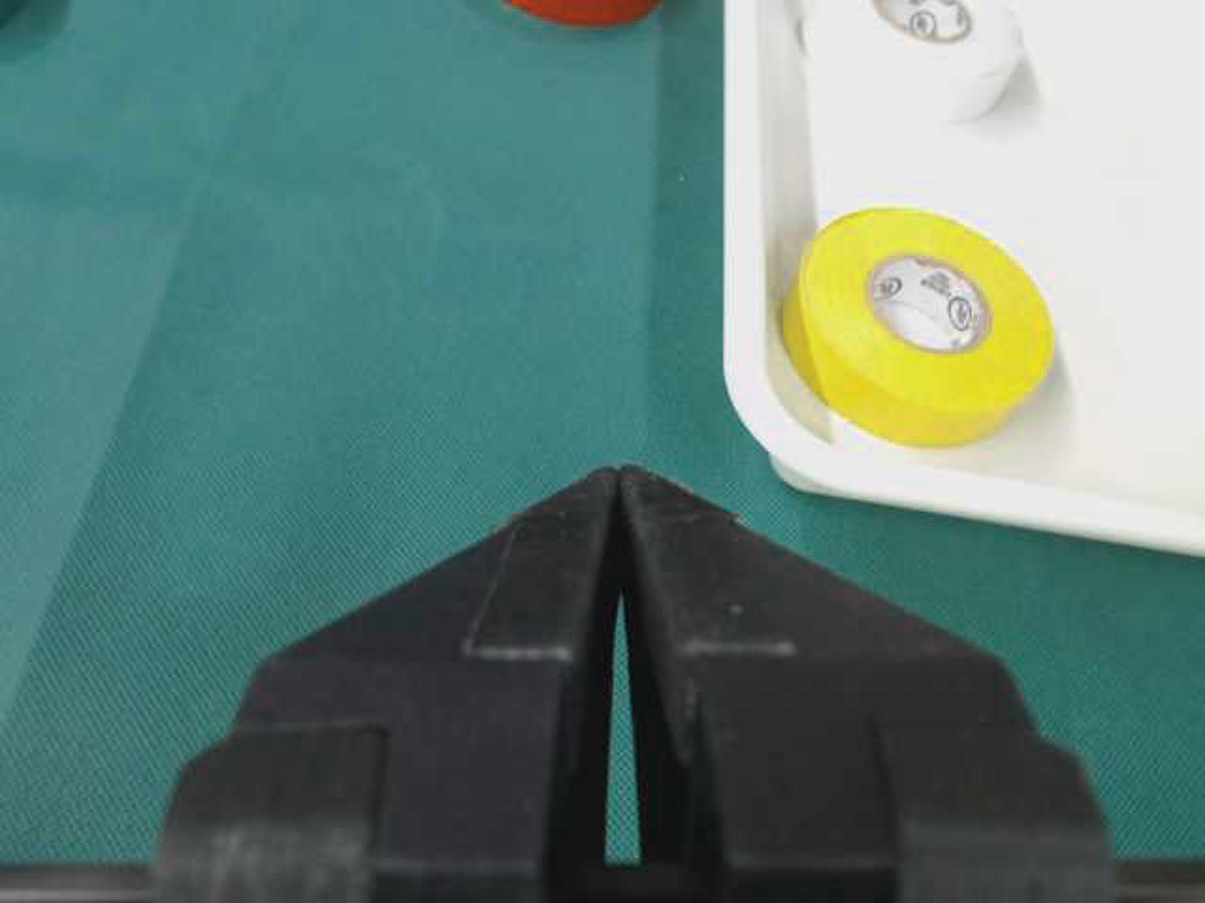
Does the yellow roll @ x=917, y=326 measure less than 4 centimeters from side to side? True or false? False
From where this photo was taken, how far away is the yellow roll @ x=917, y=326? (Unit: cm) 33.8
